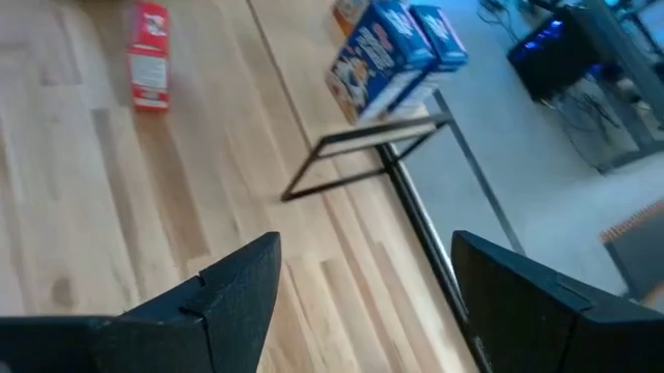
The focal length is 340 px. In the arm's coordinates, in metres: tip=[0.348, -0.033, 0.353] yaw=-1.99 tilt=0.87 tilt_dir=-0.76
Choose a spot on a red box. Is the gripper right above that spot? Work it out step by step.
Red box: pixel (148, 48)
Going straight down, the gripper lands at: (238, 317)
Error right in the picture ≈ -0.147 m
Error up in the picture ≈ 0.266 m
Picture right, in the arm's axes = (cos(yaw), sin(yaw)) = (cos(-1.99), sin(-1.99)) = (-0.407, -0.913)
Picture up, in the arm's axes = (-sin(yaw), cos(yaw)) = (0.913, -0.407)
Move = error right × picture right + error up × picture up = -0.147 × (-0.407, -0.913) + 0.266 × (0.913, -0.407) = (0.303, 0.026) m
Goal = tip + move = (0.348, -0.033) + (0.303, 0.026) = (0.651, -0.007) m
Length of the move = √(0.303² + 0.026²) = 0.304 m
Lined up (within 0.02 m)? 0.304 ≥ 0.02, so no
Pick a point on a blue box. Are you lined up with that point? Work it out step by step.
Blue box: pixel (386, 55)
Going straight down, the gripper lands at: (238, 317)
Error right in the picture ≈ 0.084 m
Error up in the picture ≈ 0.230 m
Picture right, in the arm's axes = (cos(yaw), sin(yaw)) = (cos(-1.99), sin(-1.99)) = (-0.407, -0.913)
Picture up, in the arm's axes = (-sin(yaw), cos(yaw)) = (0.913, -0.407)
Move = error right × picture right + error up × picture up = 0.084 × (-0.407, -0.913) + 0.230 × (0.913, -0.407) = (0.176, -0.170) m
Goal = tip + move = (0.348, -0.033) + (0.176, -0.170) = (0.524, -0.203) m
Length of the move = √(0.176² + (-0.170)²) = 0.245 m
Lined up (within 0.02 m)? 0.245 ≥ 0.02, so no
